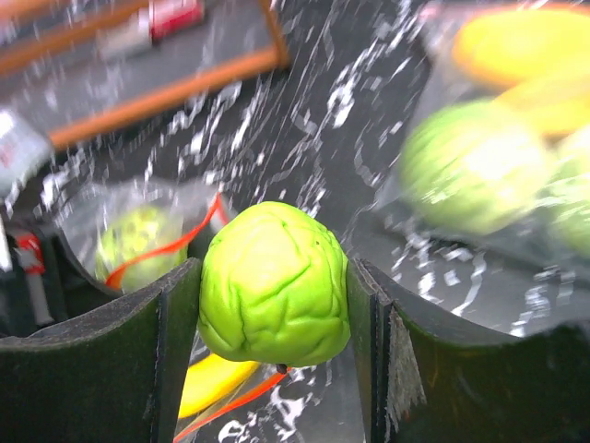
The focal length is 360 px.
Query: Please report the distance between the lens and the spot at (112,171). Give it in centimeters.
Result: 40.9 cm
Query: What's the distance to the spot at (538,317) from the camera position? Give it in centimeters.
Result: 26.4 cm
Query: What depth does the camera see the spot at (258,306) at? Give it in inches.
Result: 4.9 in
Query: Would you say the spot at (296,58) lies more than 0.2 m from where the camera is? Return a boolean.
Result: true
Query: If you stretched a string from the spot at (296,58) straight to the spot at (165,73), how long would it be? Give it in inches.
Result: 6.5 in
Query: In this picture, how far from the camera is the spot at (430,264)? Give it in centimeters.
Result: 29.5 cm
